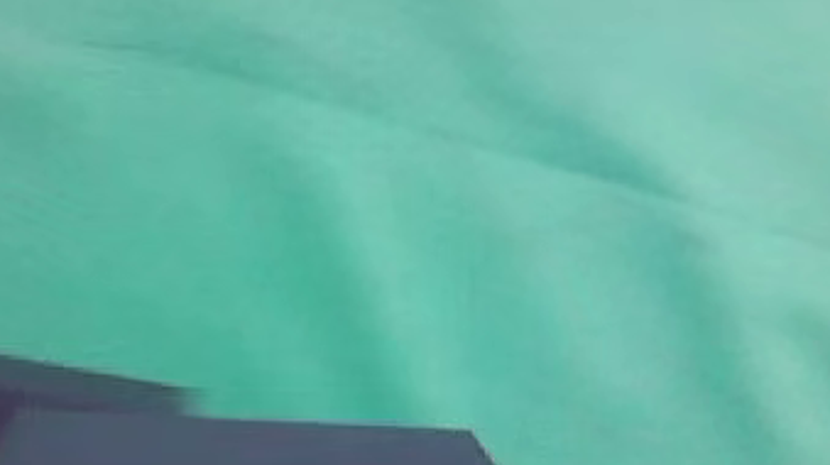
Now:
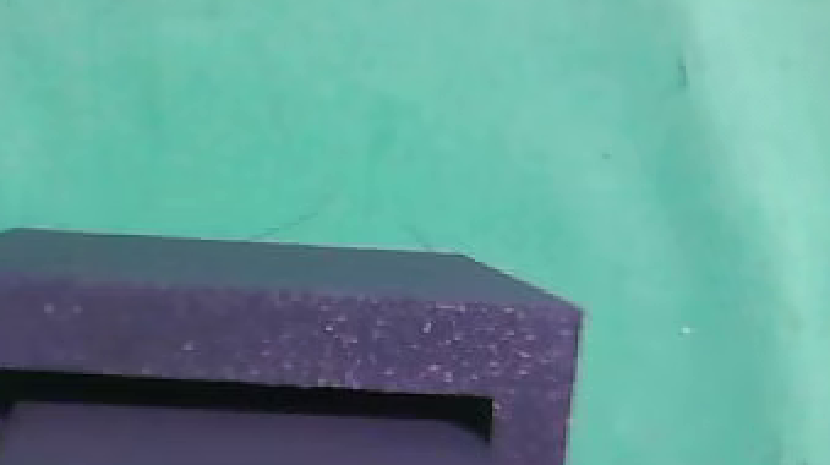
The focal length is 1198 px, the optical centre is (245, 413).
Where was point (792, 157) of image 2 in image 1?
[428, 360]
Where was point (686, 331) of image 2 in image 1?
out of view
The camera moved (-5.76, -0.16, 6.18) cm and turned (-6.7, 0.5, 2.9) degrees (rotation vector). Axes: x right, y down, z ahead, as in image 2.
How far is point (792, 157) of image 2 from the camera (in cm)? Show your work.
Same point in image 1: (428, 360)
Lens distortion: small
With the camera's turn undone = (428, 360) rotated by (6.7, -0.5, -2.9) degrees = (413, 209)
Parallax in x = 413 - 792 = -379 px
Pixels from centre = 413 - 245 = 168 px
Depth = (focal length * move right - pixels from centre * move ahead) / parallax = (1198 * (-5.76) - 168 * 6.18) / (-379) = (-6900.48 - 1038.24) / (-379) = -7938.72 / (-379) = 20.9 cm
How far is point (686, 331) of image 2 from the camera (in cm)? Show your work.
Same point in image 1: out of view, so can't triangulate
Depth by eye ≈ 21.9 cm
